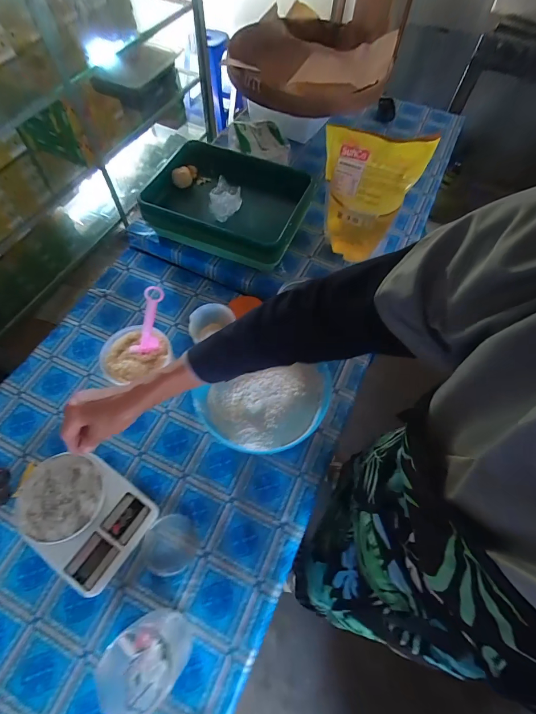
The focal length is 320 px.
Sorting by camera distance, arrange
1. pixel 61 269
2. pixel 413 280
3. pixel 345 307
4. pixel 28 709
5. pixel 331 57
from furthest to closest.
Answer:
pixel 61 269 > pixel 331 57 > pixel 28 709 > pixel 345 307 > pixel 413 280

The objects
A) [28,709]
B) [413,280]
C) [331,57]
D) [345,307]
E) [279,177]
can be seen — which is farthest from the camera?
[331,57]

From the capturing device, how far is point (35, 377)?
0.677 m

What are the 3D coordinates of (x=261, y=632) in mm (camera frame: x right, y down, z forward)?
(-12, 436, 493)

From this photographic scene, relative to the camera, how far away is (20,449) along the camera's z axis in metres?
0.609

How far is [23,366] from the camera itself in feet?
2.261

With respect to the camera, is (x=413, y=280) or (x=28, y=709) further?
(x=28, y=709)

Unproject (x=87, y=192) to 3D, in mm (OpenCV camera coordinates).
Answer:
(-865, -784, 1560)

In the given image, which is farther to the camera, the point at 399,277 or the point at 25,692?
the point at 25,692

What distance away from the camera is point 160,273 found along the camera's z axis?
2.703ft

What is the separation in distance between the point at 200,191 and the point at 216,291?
0.868 feet

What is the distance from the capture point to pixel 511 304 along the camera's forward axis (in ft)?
0.675

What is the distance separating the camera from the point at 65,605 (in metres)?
0.494

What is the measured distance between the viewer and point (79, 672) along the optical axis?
456 mm

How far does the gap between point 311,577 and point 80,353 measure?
706mm

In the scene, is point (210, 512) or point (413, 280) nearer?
point (413, 280)

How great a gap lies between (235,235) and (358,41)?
853mm

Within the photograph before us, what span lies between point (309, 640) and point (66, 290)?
165.9cm

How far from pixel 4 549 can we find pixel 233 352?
0.534 meters

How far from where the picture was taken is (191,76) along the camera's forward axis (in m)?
1.547

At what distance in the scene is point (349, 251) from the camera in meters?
0.804

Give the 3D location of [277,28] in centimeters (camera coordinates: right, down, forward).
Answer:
(2.7, -104.6, 107.1)

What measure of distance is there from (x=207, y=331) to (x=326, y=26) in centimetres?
107.1
